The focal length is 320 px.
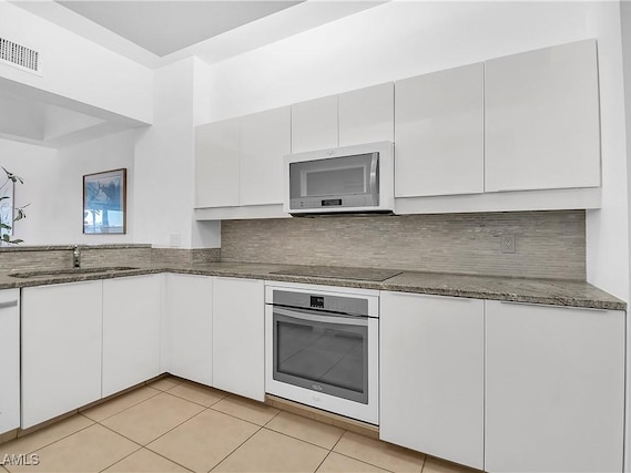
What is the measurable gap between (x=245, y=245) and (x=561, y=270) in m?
2.33

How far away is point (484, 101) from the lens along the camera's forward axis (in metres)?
1.69

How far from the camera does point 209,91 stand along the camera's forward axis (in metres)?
2.98

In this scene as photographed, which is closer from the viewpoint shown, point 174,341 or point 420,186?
point 420,186

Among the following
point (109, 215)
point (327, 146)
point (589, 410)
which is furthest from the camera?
point (109, 215)

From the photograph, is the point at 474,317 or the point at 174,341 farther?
the point at 174,341

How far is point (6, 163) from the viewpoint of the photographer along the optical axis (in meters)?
5.04

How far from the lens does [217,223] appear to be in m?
3.03

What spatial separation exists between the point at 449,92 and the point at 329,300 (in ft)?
4.44

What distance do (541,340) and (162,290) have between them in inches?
95.1

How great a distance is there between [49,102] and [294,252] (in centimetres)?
226

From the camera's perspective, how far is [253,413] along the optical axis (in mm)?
2024

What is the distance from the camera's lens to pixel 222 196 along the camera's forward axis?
2.61 m

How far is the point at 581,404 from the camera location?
126 centimetres

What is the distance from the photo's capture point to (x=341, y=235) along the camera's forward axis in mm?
2456

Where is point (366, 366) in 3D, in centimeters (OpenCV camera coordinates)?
(27, 70, 170)

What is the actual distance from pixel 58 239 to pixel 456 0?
5439 mm

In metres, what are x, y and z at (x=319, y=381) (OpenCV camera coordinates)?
(0.03, 0.85, 1.86)

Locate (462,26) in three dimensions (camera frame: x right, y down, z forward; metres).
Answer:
(0.95, -1.35, 2.03)

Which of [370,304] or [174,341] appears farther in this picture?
[174,341]

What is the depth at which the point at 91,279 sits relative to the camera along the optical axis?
6.55 feet

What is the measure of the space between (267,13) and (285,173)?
3.77 feet

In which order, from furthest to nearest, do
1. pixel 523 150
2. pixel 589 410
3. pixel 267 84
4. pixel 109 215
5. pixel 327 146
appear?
pixel 109 215 → pixel 267 84 → pixel 327 146 → pixel 523 150 → pixel 589 410
